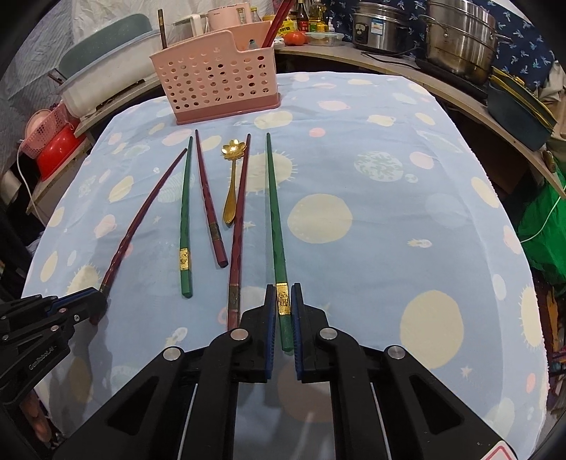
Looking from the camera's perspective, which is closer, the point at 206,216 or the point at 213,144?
the point at 206,216

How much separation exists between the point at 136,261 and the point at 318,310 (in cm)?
16.7

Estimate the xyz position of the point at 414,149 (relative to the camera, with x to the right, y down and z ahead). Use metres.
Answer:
(0.152, -0.103, 0.209)

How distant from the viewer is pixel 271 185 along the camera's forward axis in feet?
0.65

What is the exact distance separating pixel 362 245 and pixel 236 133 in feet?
0.71

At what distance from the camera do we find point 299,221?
0.569 feet

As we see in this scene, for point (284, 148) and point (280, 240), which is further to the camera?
point (284, 148)

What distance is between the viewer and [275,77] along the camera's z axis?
26.6 centimetres

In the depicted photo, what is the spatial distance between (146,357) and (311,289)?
13.0cm

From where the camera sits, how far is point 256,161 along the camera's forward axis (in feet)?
0.73

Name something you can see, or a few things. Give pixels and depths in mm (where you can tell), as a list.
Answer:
- pink perforated utensil holder [215, 78]: 248 mm
- rice cooker [380, 26]
- light blue planet-print cloth [389, 197]: 175 mm
- green bag [545, 226]
- gold flower spoon [232, 184]: 208 mm
- green chopstick [274, 219]: 173 mm

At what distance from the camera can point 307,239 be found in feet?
0.54

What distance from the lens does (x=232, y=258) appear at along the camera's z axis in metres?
0.16

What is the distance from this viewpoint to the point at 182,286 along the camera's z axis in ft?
0.48

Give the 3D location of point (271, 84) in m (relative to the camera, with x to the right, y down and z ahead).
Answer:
(-0.019, -0.232, 0.273)

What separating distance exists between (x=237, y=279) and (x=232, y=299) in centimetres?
1.5

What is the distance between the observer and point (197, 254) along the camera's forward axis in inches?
6.54

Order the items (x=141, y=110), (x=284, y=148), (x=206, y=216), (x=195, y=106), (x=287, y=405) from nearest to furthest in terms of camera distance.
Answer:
(x=287, y=405), (x=206, y=216), (x=284, y=148), (x=195, y=106), (x=141, y=110)
